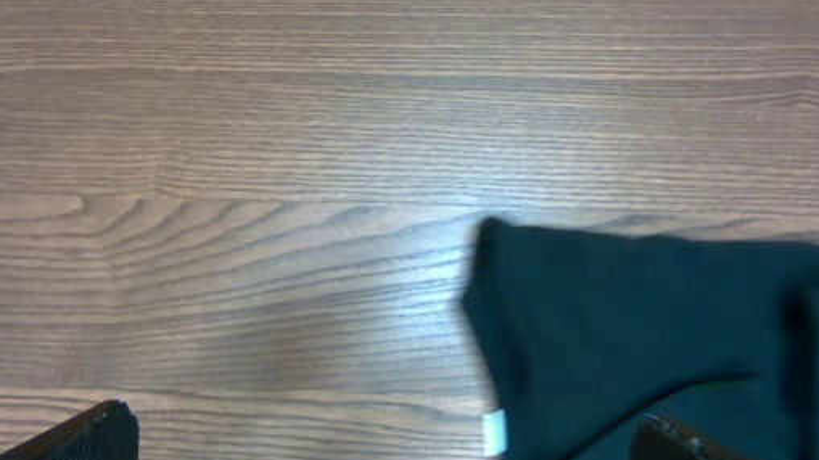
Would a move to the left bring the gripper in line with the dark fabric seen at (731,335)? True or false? false
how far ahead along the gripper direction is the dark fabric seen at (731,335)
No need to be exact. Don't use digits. twenty centimetres
